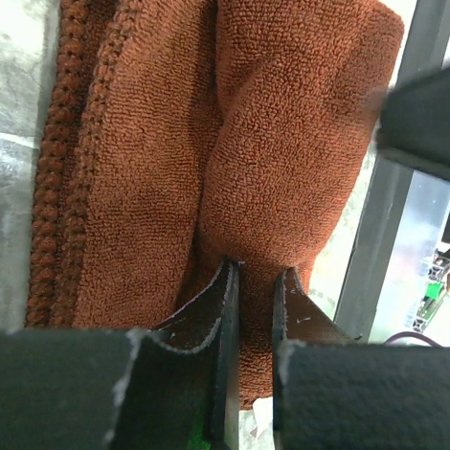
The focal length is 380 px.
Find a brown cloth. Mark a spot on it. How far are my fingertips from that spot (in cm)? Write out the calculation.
Where the fingertips would meet: pixel (263, 267), depth ≈ 14.9 cm
Brown cloth: pixel (208, 128), depth ≈ 12.9 cm
Ahead = object depth − fingertip depth = 12.9 − 14.9 = -2.0 cm
Right of the fingertips ≈ -1.8 cm
Down from the fingertips ≈ -5.0 cm
Total distance = √(ahead² + right² + down²) = √((-2.0)² + (-1.8)² + (-5.0)²) = 5.7 cm
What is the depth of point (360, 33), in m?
0.11
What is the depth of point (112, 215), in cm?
10.9
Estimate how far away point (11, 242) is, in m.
0.10
